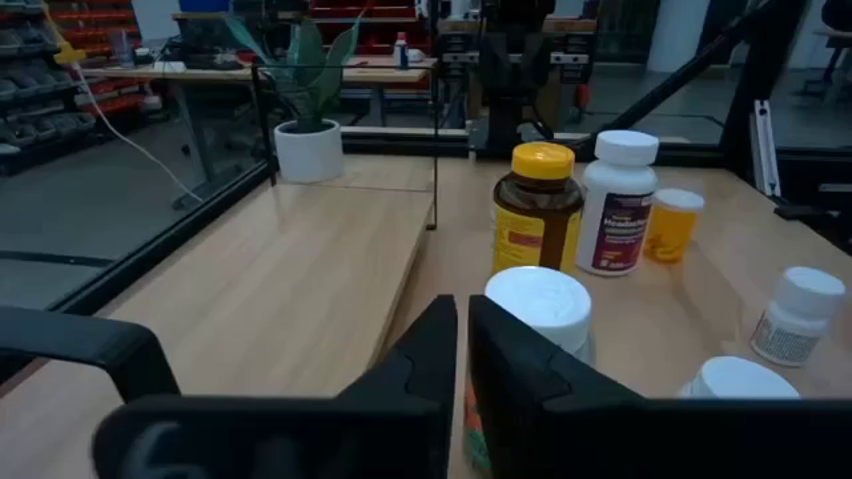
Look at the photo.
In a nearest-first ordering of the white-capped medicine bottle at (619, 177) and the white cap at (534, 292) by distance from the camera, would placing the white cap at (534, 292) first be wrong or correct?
correct
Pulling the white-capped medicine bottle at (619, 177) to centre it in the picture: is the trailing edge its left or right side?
right
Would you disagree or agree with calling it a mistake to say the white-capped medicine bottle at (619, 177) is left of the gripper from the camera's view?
agree
